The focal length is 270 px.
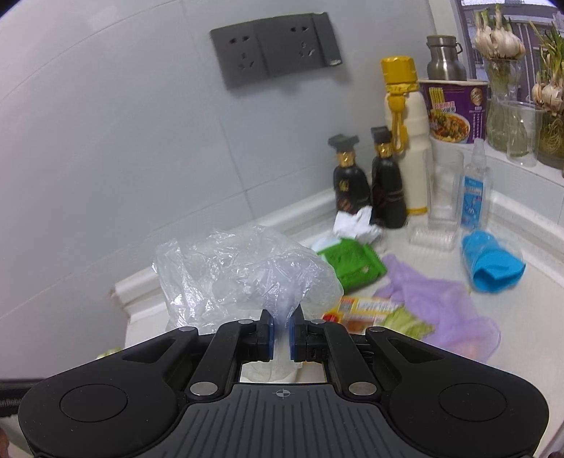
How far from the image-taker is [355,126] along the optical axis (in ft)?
1.298

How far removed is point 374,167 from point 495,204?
0.632ft

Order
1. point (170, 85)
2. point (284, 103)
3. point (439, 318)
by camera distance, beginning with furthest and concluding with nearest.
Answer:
1. point (284, 103)
2. point (170, 85)
3. point (439, 318)

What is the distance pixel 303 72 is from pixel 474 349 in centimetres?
38.3

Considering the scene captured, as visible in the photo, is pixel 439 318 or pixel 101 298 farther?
pixel 101 298

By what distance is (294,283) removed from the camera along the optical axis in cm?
13.2

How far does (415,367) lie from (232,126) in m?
0.346

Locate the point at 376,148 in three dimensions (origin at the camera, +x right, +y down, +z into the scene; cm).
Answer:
(13.2, -11.5, 35.7)

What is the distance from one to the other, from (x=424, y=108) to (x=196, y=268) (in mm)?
366

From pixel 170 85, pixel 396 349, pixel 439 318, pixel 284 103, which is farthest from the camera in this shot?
pixel 284 103

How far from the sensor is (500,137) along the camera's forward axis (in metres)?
0.294

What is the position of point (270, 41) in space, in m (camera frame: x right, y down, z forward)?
(-0.016, -0.248, 0.296)

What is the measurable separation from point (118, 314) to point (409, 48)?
0.676m

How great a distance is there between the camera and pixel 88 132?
272 mm

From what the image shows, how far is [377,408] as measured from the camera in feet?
0.156

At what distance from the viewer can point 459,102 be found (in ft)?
1.031

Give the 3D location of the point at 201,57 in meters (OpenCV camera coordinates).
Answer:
(-0.103, -0.220, 0.287)

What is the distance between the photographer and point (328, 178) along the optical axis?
419mm

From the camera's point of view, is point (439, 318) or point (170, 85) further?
point (170, 85)

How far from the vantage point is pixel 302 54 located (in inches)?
12.56

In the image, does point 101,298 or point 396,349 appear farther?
point 101,298

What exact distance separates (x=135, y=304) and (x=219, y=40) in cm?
40.1

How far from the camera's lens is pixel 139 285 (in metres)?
0.364
